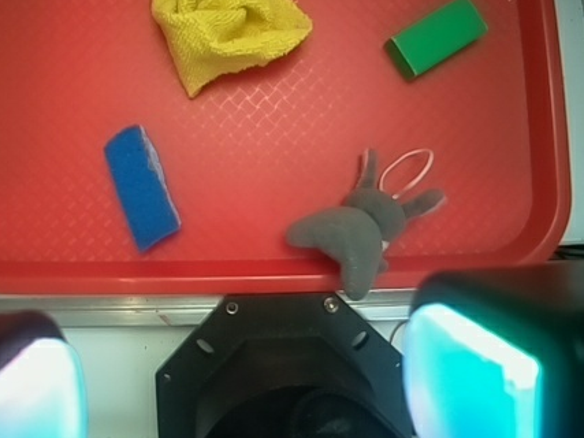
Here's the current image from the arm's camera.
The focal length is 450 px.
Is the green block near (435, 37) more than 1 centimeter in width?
yes
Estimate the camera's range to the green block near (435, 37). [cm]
about 28.6 centimeters
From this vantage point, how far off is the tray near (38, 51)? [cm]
about 29.9 centimeters
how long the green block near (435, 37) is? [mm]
about 65 millimeters
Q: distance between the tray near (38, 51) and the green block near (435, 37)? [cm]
about 26.2 centimeters
